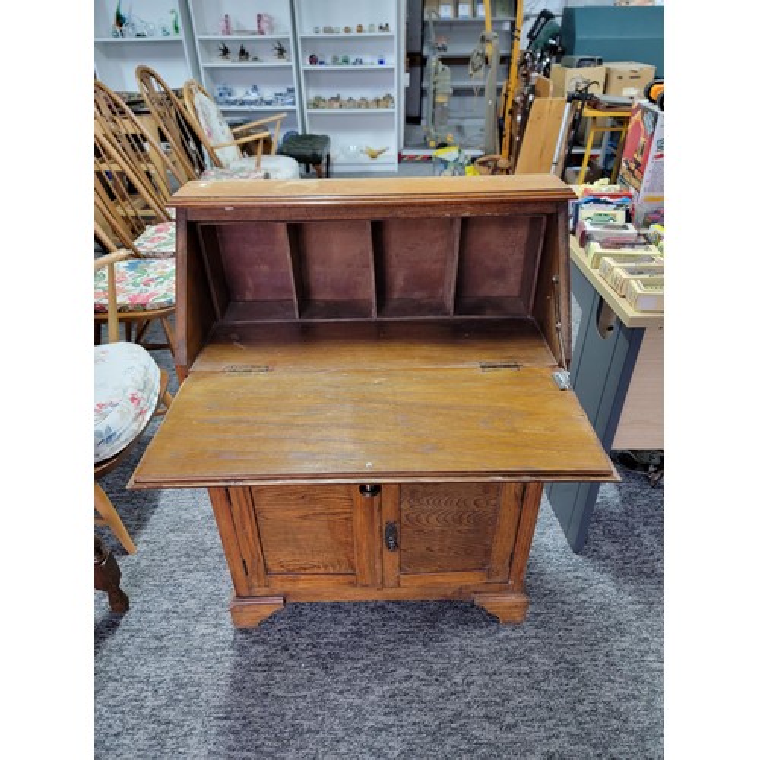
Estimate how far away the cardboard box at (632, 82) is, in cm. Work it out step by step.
Edge pixels: (605, 79), (653, 79)
True size ≈ 35.5 cm
Size in pixels = 653 − 605 = 48 px
Focal length ≈ 520 px
Distance from the camera = focal length × true size ÷ size in pixels = 520 × 35.5 ÷ 48 = 384.6 cm
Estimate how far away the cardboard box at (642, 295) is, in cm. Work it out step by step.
Edge pixels: (625, 295), (664, 294)
True size ≈ 8.0 cm
Size in pixels = √((664 − 625)² + (295 − 294)²) = 39 px
Distance from the camera = focal length × true size ÷ size in pixels = 520 × 8.0 ÷ 39 = 106.7 cm
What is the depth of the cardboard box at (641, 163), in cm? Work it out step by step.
Edge pixels: (641, 100), (640, 227)
True size ≈ 33.7 cm
Size in pixels = √((641 − 640)² + (227 − 100)²) = 127 px
Distance from the camera = focal length × true size ÷ size in pixels = 520 × 33.7 ÷ 127 = 138.0 cm
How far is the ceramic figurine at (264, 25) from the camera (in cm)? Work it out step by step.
Edge pixels: (265, 13), (265, 35)
True size ≈ 17.6 cm
Size in pixels = 35 − 13 = 22 px
Distance from the camera = focal length × true size ÷ size in pixels = 520 × 17.6 ÷ 22 = 416.0 cm
